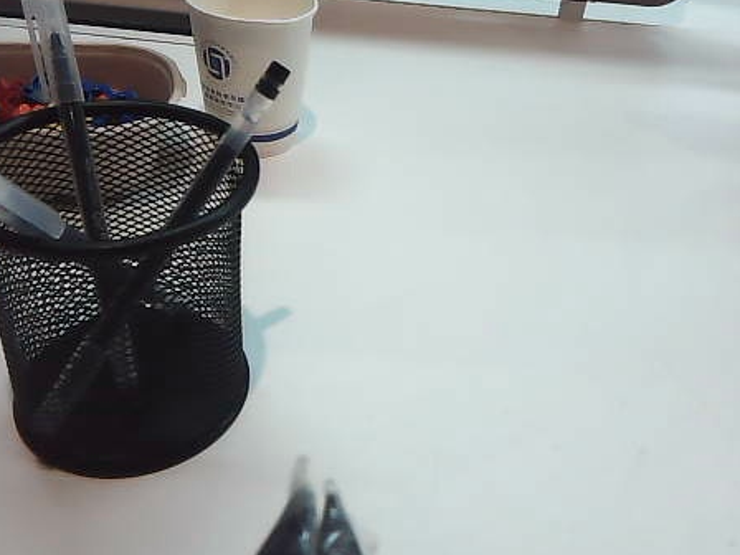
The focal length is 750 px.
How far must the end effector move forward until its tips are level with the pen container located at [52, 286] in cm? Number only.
10.5
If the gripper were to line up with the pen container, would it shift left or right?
left
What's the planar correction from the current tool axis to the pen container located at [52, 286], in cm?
8.7 left, then 4.5 down
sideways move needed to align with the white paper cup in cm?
6.7 left
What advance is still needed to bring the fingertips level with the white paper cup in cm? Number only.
31.6
